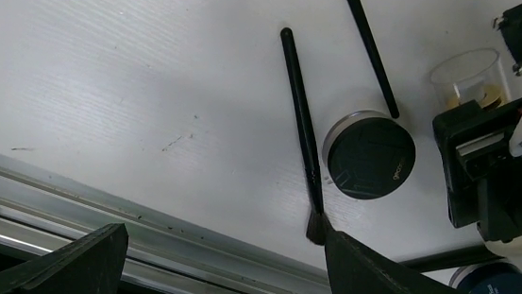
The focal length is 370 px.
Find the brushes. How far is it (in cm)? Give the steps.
Pixel: (300, 125)
Edges: (290, 29), (318, 244)
Apparent span = sqrt((318 - 290)^2 + (244 - 29)^2) = 217 px
Real span ≈ 17.6 cm
Distance = focal length * real span / apparent span = 370 * 17.6 / 217 = 30.0 cm
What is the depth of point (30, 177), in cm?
31.4
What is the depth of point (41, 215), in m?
0.336
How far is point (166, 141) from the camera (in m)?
0.283
